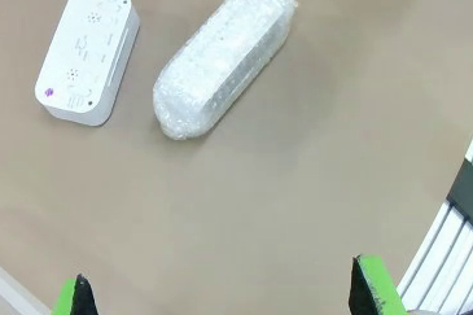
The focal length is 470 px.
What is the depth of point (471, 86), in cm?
46.1
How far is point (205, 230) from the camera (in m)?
0.446
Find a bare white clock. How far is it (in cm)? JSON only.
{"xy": [87, 56], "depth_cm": 44.5}
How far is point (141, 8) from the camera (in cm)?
50.6
